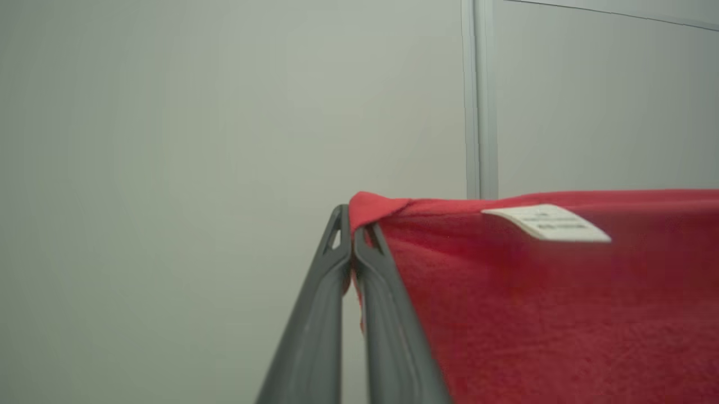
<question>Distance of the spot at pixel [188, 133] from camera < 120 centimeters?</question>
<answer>Yes.</answer>
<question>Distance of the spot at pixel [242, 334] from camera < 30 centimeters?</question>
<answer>No.</answer>
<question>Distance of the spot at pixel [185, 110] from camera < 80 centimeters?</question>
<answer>Yes.</answer>
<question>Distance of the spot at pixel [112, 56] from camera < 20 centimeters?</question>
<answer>No.</answer>
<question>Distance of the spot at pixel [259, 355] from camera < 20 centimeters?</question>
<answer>No.</answer>
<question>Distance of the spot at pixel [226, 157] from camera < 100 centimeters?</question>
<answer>Yes.</answer>
